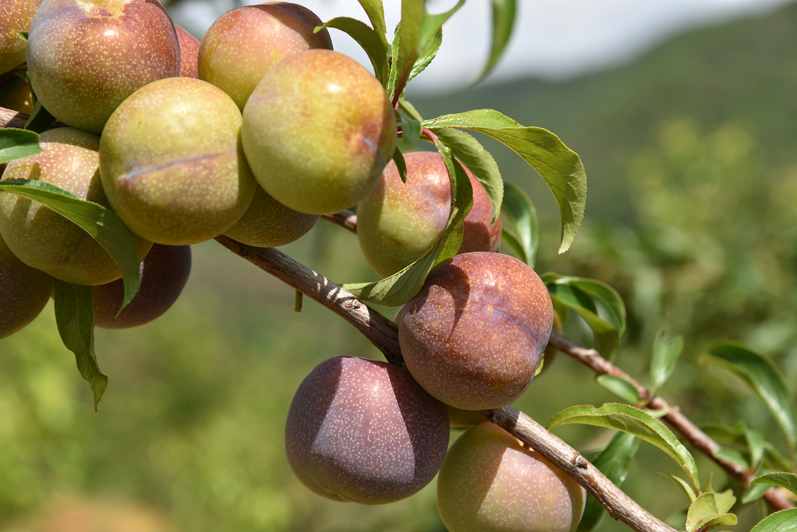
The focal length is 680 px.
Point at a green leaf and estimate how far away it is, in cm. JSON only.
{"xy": [538, 157], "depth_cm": 21.3}
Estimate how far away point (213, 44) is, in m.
0.205
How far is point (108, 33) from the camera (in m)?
0.199
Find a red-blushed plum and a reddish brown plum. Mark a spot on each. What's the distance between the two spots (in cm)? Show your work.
Red-blushed plum: at (176, 162), depth ≈ 18.3 cm
Reddish brown plum: at (365, 431), depth ≈ 22.3 cm
Offset across the image ≈ 9.6 cm
Depth offset = 22.3 − 18.3 = 4.0 cm
Total distance = √(offset across the image² + depth offset²) = √(9.6² + 4.0²) = 10.4 cm
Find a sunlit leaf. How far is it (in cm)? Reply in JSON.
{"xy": [631, 427], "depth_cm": 24.0}
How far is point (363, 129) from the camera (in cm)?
18.2
